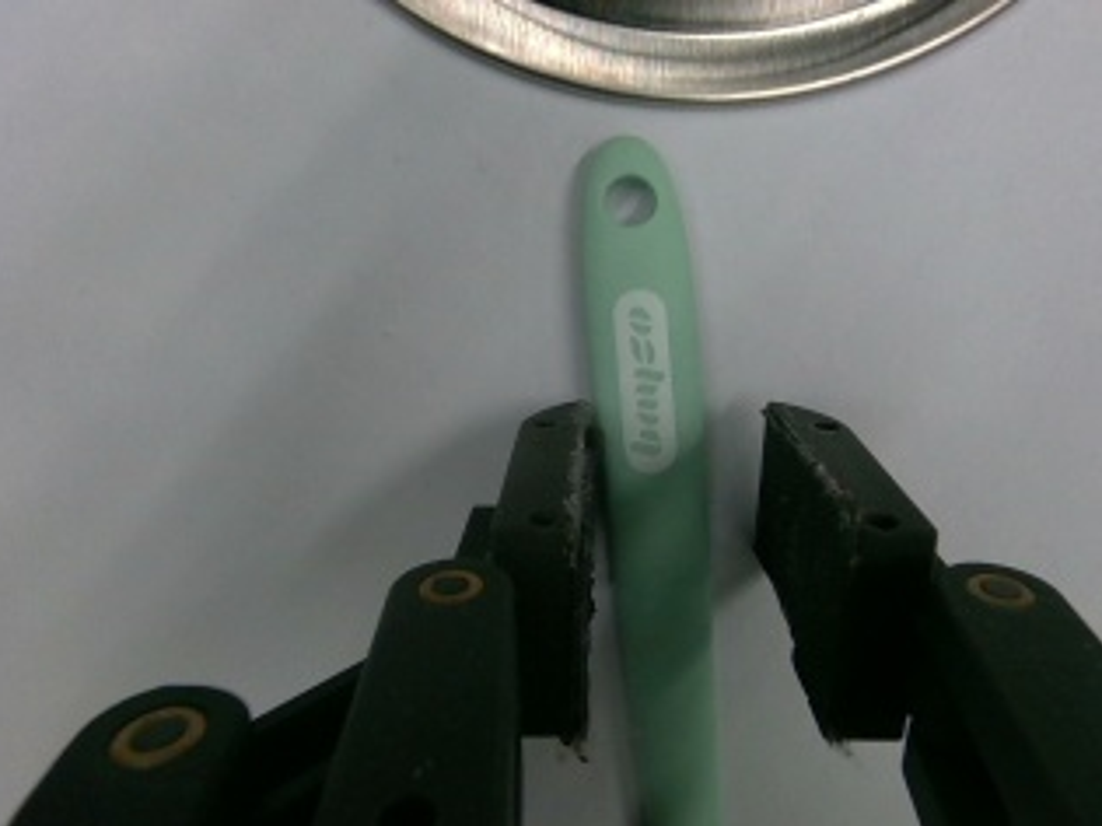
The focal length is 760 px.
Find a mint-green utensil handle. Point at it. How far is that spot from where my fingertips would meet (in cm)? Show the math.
Where the fingertips would meet: at (677, 471), depth ~ 11.4 cm
Mint-green utensil handle: at (634, 253), depth ~ 10.9 cm
Ahead = object depth - fingertip depth = 10.9 - 11.4 = -0.5 cm
Right of the fingertips ~ -0.6 cm
Down from the fingertips ~ -3.1 cm
Distance = sqrt(ahead**2 + right**2 + down**2) = sqrt((-0.5)**2 + (-0.6)**2 + (-3.1)**2) = 3.2 cm
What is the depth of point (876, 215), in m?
0.11
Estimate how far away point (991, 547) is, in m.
0.12
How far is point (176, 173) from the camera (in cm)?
11.2
